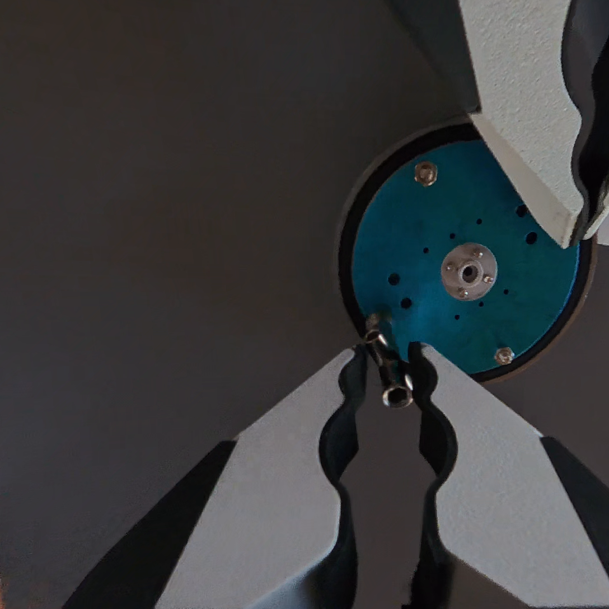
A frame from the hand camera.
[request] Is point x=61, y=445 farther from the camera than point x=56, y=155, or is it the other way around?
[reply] point x=61, y=445
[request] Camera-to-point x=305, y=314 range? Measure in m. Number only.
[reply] 0.196
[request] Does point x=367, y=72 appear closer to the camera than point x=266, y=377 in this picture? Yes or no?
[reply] yes
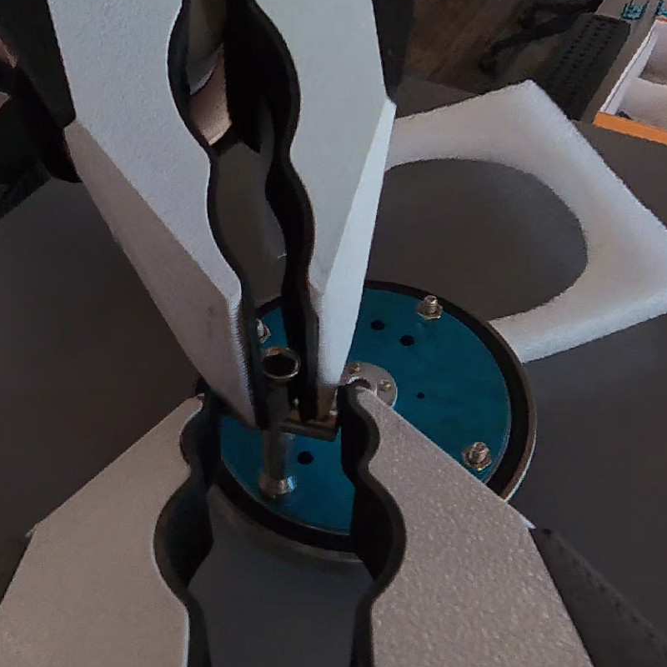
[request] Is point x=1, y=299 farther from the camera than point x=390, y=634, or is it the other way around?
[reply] point x=1, y=299
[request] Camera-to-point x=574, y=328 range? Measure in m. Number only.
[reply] 0.225
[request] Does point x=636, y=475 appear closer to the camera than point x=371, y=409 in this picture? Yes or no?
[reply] no
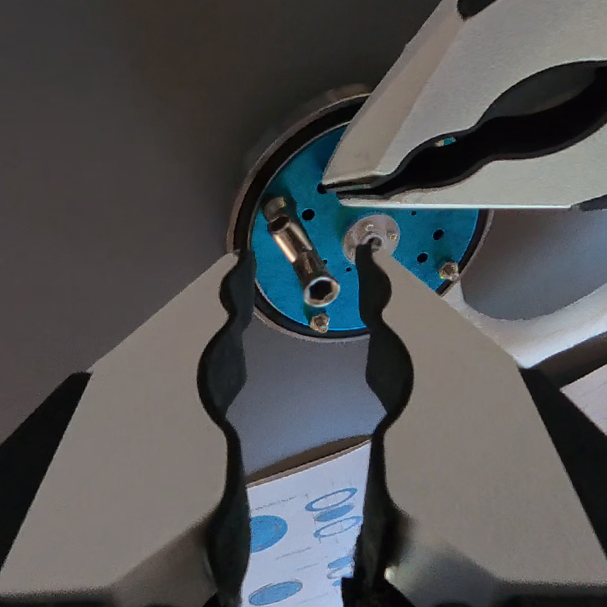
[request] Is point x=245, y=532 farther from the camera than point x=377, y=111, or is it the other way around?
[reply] point x=377, y=111
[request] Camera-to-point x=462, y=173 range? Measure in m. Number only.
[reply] 0.145
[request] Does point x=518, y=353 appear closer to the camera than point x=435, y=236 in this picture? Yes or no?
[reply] no
